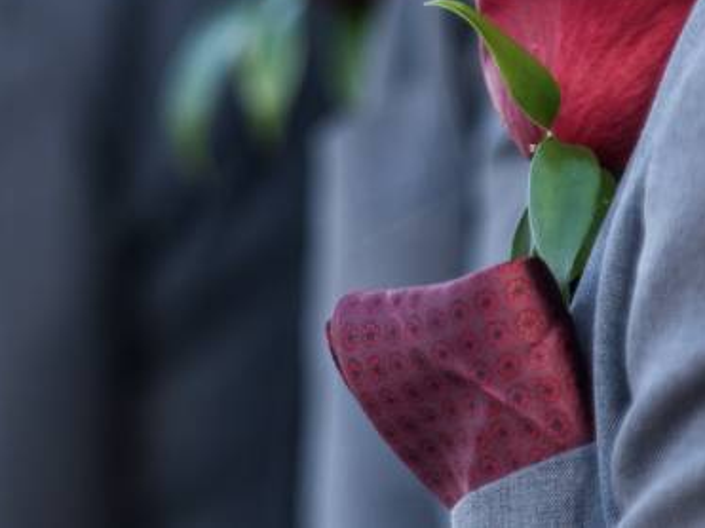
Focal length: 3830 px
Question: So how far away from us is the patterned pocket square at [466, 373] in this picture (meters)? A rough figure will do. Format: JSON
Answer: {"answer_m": 0.77}

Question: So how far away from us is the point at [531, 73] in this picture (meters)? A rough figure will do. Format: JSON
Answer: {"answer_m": 0.79}

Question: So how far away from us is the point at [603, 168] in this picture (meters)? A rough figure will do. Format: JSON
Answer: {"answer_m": 0.80}

